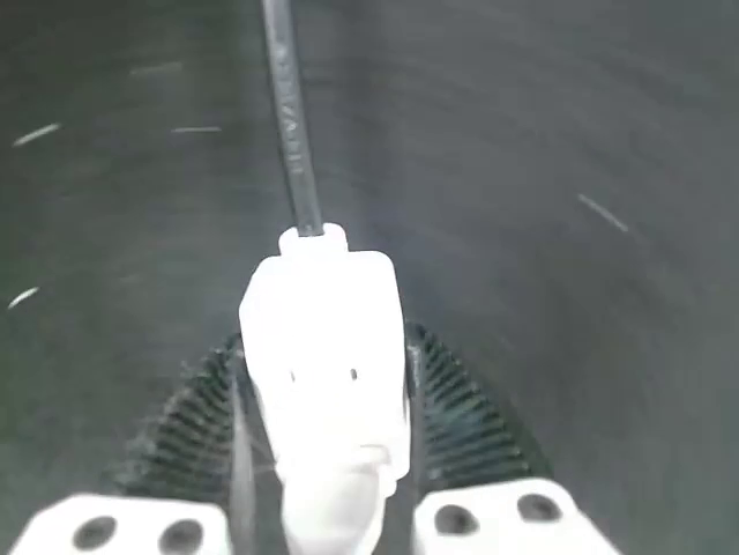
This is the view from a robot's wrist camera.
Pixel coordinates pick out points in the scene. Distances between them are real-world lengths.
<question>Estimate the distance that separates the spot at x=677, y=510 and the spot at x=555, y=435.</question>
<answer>Approximately 6.3 cm</answer>
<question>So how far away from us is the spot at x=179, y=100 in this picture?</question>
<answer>Approximately 12.1 cm</answer>
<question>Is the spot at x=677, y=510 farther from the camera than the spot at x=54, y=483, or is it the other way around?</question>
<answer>The spot at x=677, y=510</answer>
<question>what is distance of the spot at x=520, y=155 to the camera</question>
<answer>Approximately 13.5 cm</answer>
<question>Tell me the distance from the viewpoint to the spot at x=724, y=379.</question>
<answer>Approximately 17.0 cm</answer>
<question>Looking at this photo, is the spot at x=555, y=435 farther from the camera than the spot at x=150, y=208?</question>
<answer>Yes</answer>
